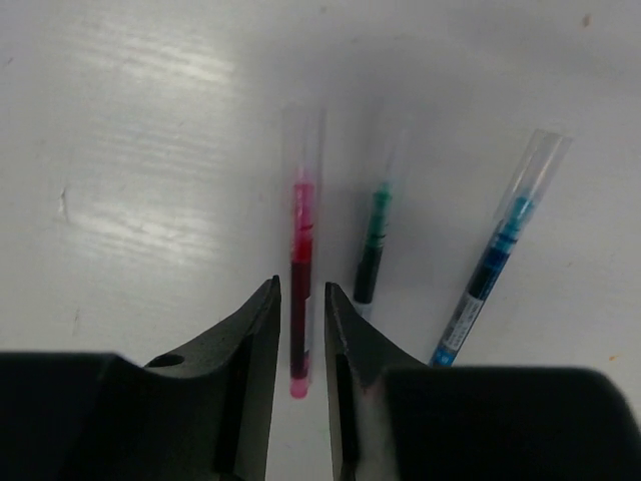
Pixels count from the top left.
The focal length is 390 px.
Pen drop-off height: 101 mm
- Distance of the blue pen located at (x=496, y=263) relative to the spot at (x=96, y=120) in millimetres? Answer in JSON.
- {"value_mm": 183}
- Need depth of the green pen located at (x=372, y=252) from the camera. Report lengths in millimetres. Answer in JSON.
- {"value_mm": 176}
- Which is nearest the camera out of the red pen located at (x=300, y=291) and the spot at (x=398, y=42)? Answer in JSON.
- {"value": "spot at (x=398, y=42)"}
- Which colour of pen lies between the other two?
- The green one
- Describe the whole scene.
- Three pens with clear caps lie on a pale, slightly shiny surface, coloured pinkish red, green and blue. Two dark gripper fingers reach in from the bottom of the view, around the lower part of the pinkish-red pen. Soft streaks of reflected light show on the left.
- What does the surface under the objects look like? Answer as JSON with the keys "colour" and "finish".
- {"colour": "whitish grey", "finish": "slightly shiny"}
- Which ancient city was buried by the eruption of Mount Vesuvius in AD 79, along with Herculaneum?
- Pompeii
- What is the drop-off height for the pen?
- 101 mm
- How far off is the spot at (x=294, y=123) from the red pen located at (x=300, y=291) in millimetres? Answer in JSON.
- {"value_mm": 73}
